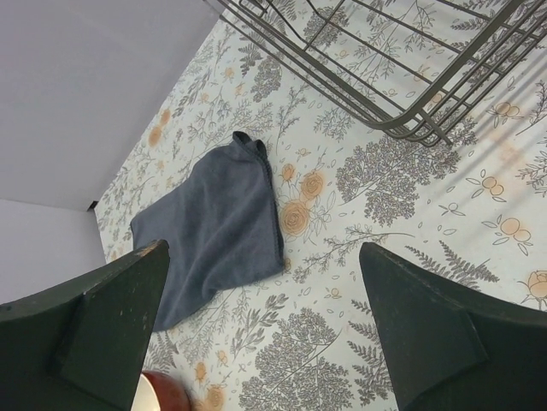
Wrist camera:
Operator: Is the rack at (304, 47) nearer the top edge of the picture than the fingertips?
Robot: yes
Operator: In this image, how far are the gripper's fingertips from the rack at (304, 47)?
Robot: 13.4 in
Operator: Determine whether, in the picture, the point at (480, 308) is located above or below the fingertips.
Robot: below
